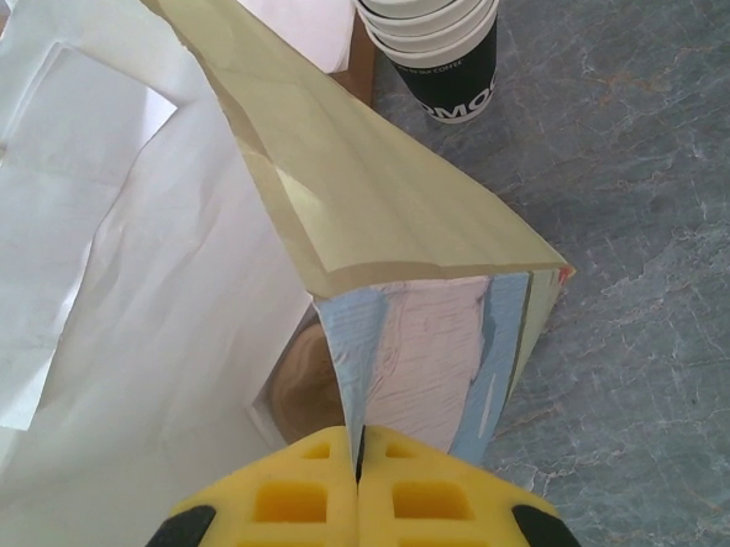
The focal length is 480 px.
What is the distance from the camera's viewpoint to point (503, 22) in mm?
405

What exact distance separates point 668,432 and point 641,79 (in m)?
0.251

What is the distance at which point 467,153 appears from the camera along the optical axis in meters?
0.391

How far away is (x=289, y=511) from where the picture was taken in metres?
0.074

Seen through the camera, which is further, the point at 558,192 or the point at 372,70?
the point at 372,70

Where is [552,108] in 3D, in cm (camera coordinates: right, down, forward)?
(14.7, -12.9, 37.6)

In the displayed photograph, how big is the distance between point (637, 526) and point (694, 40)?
34.0 centimetres

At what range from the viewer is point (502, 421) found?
340mm

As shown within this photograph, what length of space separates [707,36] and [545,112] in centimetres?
12.0

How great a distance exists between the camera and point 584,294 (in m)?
0.339

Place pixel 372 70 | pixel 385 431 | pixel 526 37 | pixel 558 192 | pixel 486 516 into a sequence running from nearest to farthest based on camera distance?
pixel 486 516, pixel 385 431, pixel 558 192, pixel 526 37, pixel 372 70

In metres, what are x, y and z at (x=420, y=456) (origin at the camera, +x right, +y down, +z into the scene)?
(0.009, 0.029, 0.078)

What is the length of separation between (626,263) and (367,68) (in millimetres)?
263

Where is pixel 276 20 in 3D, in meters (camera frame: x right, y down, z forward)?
(-0.080, -0.228, 0.429)

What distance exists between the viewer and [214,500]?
66 millimetres

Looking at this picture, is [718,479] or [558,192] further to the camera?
[558,192]

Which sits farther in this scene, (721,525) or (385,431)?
(721,525)

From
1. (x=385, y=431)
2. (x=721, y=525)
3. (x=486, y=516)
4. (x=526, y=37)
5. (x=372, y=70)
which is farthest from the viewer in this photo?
(x=372, y=70)

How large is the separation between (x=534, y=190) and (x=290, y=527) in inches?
13.75

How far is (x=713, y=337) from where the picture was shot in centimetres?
30.8

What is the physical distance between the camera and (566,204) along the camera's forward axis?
356 millimetres

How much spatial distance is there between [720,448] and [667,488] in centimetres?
4.0

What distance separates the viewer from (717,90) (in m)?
0.338
